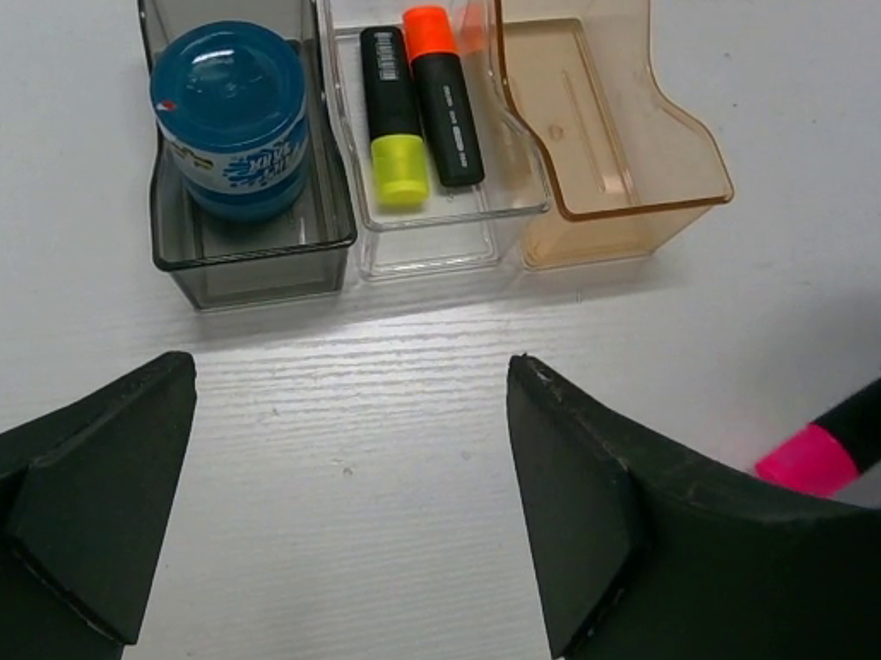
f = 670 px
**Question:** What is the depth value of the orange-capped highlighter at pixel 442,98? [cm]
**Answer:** It's about 34.9 cm away.

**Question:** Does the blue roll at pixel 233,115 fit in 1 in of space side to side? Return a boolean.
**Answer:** false

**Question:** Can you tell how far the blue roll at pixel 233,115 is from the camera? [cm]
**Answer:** Roughly 27.5 cm from the viewpoint.

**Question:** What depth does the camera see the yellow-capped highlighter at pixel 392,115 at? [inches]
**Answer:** 13.5 in or so.

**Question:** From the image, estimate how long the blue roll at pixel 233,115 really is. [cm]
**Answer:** 8.9 cm end to end.

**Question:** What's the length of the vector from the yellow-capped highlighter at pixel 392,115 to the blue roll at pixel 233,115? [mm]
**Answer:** 97 mm or so.

